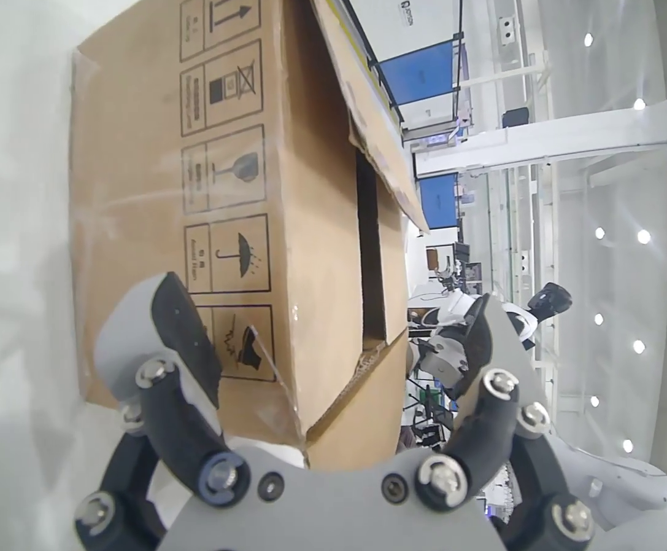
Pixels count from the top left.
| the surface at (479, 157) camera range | 494.9 centimetres |
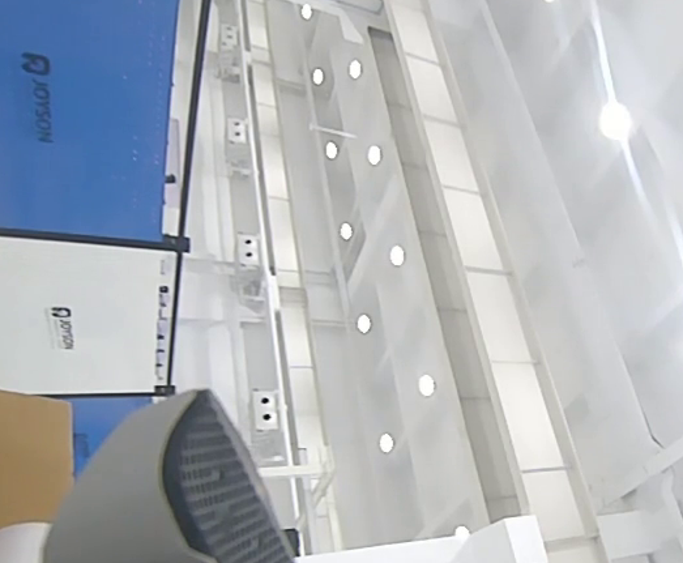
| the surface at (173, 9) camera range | 253.3 centimetres |
